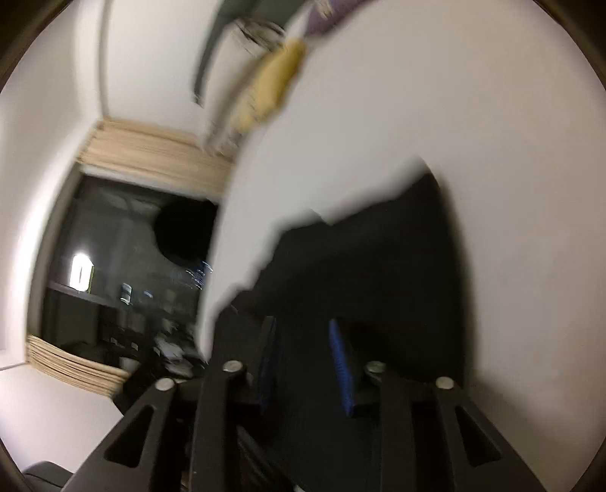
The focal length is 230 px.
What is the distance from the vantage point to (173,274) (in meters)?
2.318

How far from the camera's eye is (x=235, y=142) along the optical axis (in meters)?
1.547

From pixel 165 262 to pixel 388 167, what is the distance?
263.6 cm

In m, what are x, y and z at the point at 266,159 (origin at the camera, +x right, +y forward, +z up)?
(-0.103, 0.649, 0.309)

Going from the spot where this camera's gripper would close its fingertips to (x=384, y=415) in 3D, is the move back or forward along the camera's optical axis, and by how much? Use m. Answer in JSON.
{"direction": "back", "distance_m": 0.078}

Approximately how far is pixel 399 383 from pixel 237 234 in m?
0.701

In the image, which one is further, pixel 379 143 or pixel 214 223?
pixel 214 223

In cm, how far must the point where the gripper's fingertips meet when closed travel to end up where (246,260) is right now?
39.0

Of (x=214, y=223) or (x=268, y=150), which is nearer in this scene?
(x=268, y=150)

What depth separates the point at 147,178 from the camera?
178.2cm

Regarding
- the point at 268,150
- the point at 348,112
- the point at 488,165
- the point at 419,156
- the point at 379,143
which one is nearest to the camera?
the point at 488,165

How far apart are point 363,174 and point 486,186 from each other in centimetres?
12.1

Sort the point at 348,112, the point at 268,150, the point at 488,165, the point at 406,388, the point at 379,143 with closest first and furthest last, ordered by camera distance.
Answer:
the point at 406,388, the point at 488,165, the point at 379,143, the point at 348,112, the point at 268,150

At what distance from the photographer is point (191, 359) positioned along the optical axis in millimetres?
2887

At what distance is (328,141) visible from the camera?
27.8cm

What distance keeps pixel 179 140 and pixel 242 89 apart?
1190 mm

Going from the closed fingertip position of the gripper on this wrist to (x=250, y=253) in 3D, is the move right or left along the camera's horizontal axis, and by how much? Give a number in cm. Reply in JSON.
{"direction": "left", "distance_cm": 10.6}

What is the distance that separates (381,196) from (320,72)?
48.1 centimetres

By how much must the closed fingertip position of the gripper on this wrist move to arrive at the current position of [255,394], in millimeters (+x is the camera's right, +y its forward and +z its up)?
(-16, -65, -6)

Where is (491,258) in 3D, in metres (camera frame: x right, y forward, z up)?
(0.091, 0.082, 0.001)

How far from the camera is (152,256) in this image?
2189 millimetres

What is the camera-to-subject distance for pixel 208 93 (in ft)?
3.795

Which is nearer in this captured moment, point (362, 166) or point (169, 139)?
point (362, 166)

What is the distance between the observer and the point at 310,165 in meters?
0.313

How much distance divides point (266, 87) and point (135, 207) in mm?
2157

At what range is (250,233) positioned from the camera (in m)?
0.544

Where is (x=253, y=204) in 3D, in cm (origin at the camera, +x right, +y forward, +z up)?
(-12.4, 60.5, 15.4)
